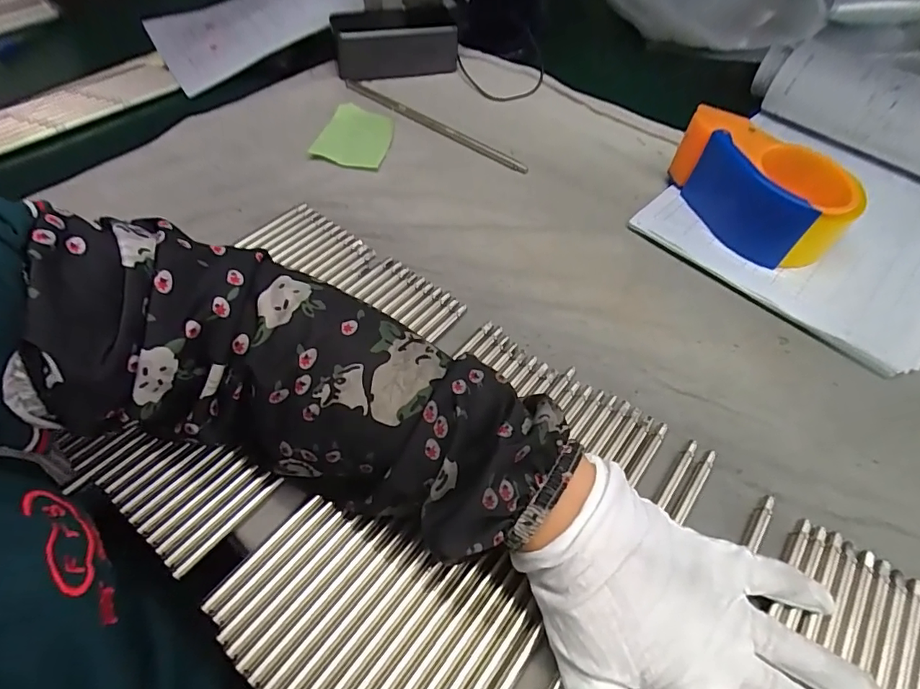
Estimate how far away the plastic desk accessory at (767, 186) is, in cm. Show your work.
Edge pixels: (675, 152), (845, 232)
Actual size ≈ 15.1 cm
Apparent size = √((845 - 675)² + (232 - 152)²) = 188 px
Focal length ≈ 500 px
Depth = focal length · actual size / apparent size = 500 · 15.1 / 188 = 40.2 cm
